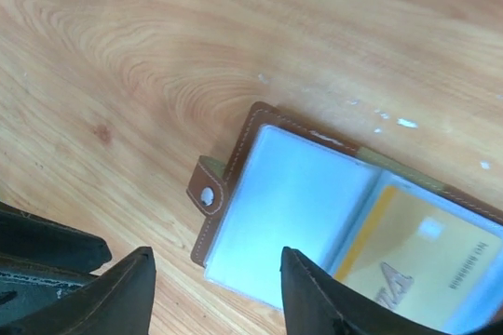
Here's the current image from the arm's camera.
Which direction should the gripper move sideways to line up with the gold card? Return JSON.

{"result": "right"}

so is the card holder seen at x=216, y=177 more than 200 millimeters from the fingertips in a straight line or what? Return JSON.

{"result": false}

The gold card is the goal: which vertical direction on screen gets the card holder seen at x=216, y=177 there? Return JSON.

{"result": "down"}

